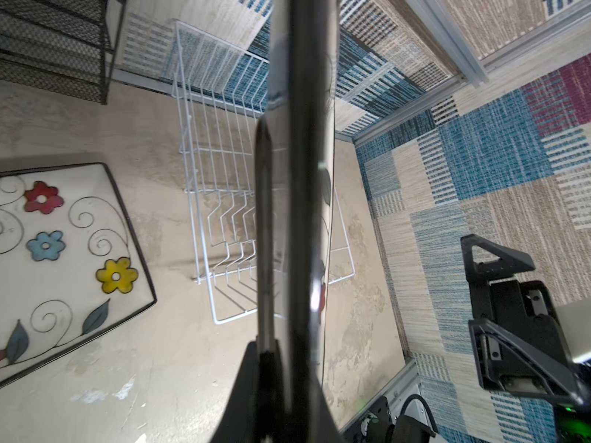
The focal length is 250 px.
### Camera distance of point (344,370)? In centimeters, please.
62.6 centimetres.

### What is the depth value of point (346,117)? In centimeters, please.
Point (346,117) sits about 79.6 centimetres away.

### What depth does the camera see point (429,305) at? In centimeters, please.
I'd estimate 81.2 centimetres.

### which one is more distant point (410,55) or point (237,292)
Looks like point (410,55).

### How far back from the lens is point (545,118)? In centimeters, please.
Depth: 60.5 centimetres.

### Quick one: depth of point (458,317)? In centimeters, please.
I'd say 75.6 centimetres.

